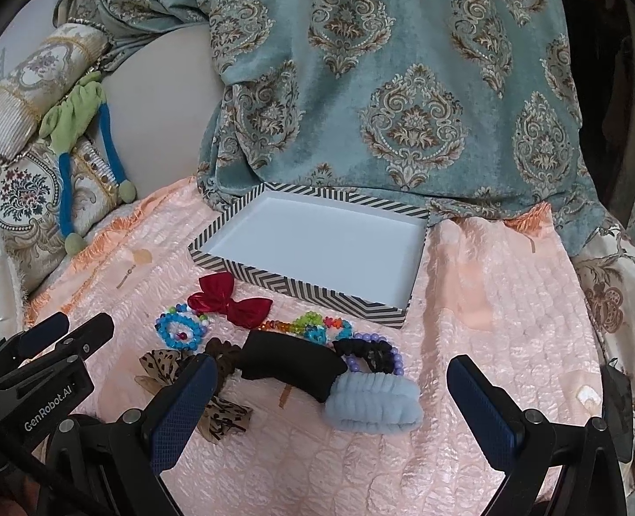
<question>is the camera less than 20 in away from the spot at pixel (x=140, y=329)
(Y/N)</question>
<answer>Y</answer>
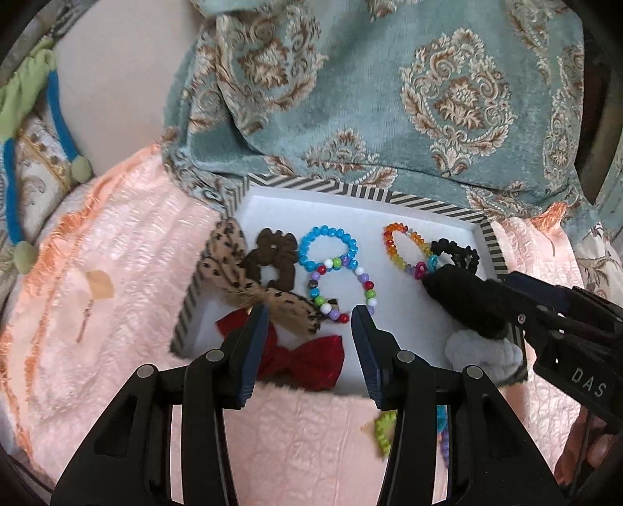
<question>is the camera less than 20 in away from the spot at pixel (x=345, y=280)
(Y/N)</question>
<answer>Y</answer>
